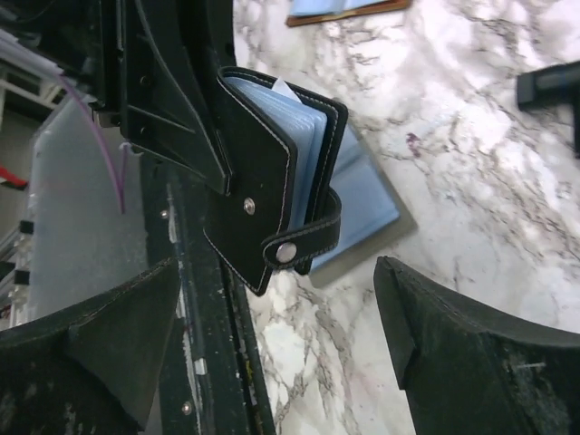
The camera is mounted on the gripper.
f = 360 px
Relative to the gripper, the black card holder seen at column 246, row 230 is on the left.
